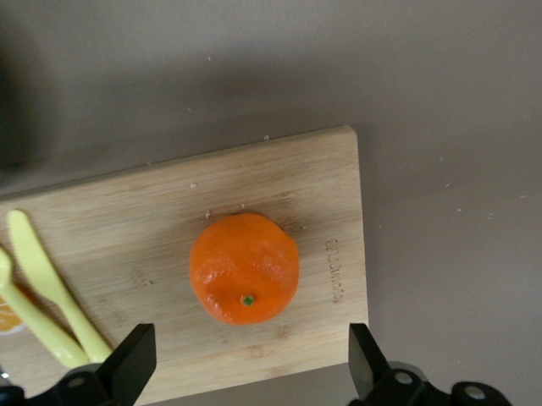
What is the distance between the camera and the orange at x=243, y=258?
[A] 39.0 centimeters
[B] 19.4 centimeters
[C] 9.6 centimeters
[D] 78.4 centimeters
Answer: B
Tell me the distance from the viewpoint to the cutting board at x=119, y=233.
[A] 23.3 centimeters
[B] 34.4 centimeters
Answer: A
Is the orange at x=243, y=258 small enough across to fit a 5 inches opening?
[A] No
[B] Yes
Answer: B
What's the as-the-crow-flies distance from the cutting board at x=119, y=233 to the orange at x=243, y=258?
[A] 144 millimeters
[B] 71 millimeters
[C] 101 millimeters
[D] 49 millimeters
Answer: C
